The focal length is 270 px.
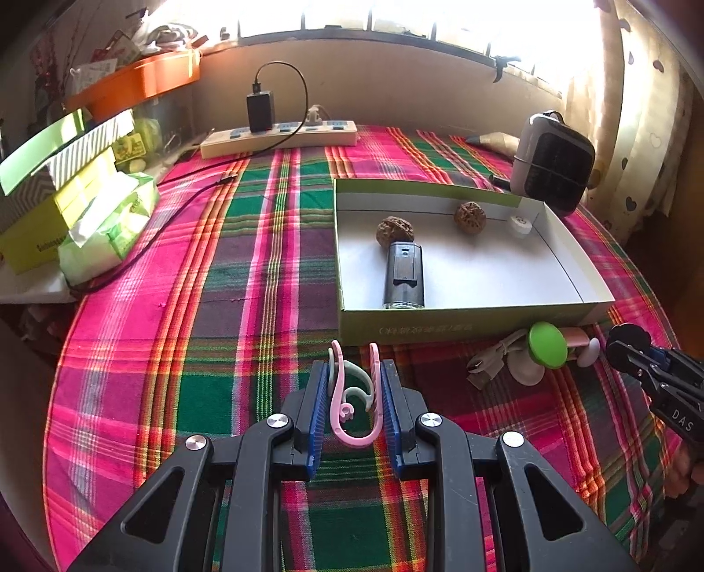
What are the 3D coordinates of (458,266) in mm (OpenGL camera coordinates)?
(88, 28, -212)

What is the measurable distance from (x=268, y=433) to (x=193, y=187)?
33.3 centimetres

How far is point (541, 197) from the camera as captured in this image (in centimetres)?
28.6

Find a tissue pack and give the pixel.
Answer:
[106, 225]

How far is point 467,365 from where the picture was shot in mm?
152

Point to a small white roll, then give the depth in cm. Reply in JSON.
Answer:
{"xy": [519, 225], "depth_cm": 23.2}

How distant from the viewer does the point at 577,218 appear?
32.2cm

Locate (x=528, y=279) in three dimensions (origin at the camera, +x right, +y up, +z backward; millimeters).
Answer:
(161, 19, -210)

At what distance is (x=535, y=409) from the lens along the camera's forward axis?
138 millimetres

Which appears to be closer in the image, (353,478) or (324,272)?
(353,478)

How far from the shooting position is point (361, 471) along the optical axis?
118 mm

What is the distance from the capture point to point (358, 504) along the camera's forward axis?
4.20 inches

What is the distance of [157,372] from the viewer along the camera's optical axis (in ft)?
0.459

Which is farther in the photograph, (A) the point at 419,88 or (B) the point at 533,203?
(A) the point at 419,88

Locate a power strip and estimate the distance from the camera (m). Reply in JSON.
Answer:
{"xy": [277, 134], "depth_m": 0.347}

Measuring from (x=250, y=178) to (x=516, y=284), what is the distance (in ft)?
1.029

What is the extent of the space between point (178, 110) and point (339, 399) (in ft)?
1.987

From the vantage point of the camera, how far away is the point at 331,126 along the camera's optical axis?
14.62 inches

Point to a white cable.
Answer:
(493,361)

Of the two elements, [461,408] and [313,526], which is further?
[461,408]

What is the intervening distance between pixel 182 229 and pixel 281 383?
7.63 inches
